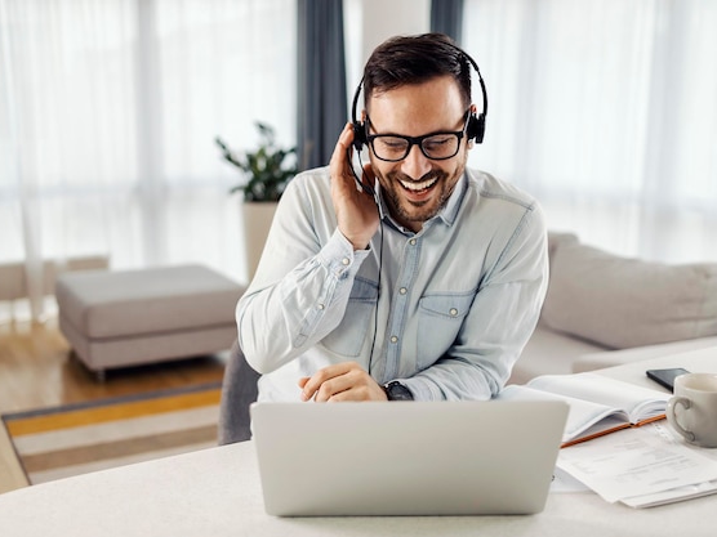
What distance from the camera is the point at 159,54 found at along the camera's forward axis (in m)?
5.34

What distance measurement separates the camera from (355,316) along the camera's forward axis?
1.68 metres

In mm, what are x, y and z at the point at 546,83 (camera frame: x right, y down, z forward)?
(1143, -1132, 5328)

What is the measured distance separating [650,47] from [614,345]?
81.6 inches

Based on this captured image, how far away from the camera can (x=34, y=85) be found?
4980mm

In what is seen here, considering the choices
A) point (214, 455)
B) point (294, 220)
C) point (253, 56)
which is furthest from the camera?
point (253, 56)

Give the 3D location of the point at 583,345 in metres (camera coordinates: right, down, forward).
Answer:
(0.84, 0.29, 3.27)

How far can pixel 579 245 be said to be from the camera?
11.6 ft

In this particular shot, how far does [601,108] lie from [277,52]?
211 centimetres

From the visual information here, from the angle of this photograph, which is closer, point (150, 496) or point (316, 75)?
point (150, 496)

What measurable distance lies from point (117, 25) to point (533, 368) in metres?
3.46

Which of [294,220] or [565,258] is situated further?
[565,258]

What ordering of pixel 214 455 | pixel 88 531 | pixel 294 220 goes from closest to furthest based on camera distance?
pixel 88 531 < pixel 214 455 < pixel 294 220

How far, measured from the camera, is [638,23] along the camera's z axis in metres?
4.61

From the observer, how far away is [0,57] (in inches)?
190

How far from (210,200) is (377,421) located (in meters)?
4.82

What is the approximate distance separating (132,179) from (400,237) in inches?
158

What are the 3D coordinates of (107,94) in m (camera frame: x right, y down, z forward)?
(-1.50, -1.04, 5.20)

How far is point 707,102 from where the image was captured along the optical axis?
4.24 metres

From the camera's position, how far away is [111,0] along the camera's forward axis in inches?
200

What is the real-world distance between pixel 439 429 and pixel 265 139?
4850 mm

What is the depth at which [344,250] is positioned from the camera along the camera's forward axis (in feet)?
5.09
